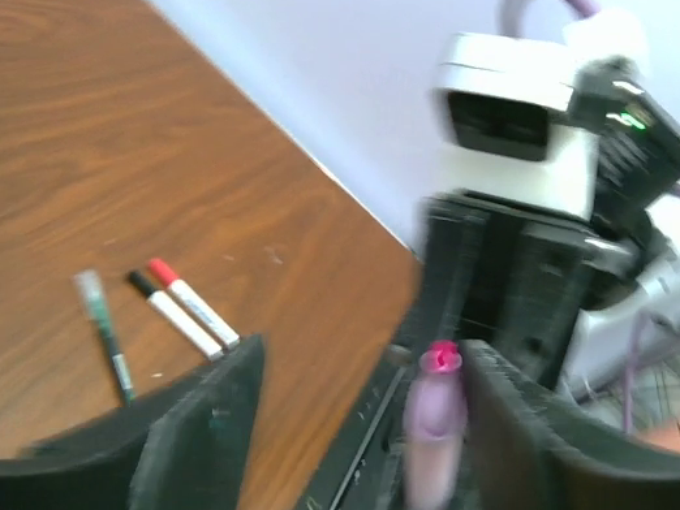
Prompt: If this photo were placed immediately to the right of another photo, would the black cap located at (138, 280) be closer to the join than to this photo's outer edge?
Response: yes

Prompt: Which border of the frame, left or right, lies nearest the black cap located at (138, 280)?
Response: left

